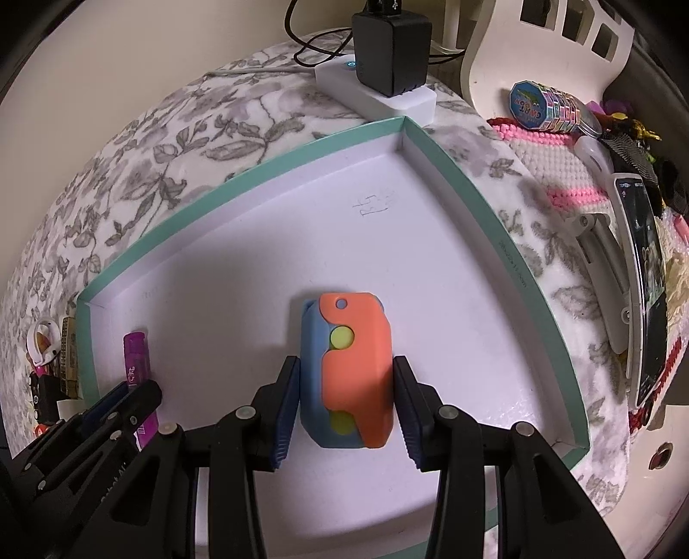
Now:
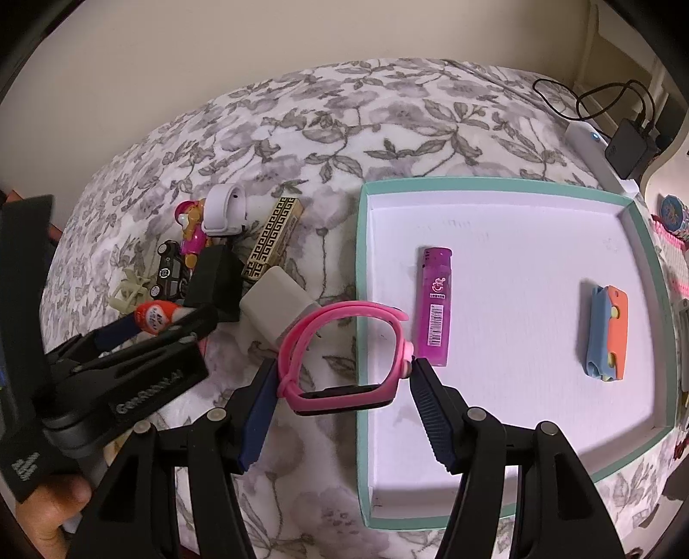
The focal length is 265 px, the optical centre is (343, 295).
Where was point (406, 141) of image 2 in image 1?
[127, 214]
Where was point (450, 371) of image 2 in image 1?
hidden
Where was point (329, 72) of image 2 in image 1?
[109, 149]
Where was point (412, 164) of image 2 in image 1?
[128, 238]
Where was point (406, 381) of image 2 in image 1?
hidden
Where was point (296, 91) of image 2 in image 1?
[85, 184]
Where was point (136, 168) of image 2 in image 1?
[18, 295]
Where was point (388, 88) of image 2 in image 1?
[138, 147]
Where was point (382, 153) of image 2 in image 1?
[113, 238]
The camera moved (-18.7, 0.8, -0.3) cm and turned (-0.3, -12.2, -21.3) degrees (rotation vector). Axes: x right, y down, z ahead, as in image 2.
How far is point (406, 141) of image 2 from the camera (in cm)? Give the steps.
Same point in image 1: (127, 214)
Lens distortion: too large to triangulate
Estimated depth ≈ 22.6 cm
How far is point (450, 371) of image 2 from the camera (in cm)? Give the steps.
Same point in image 1: hidden, so can't triangulate
Estimated depth ≈ 15.5 cm
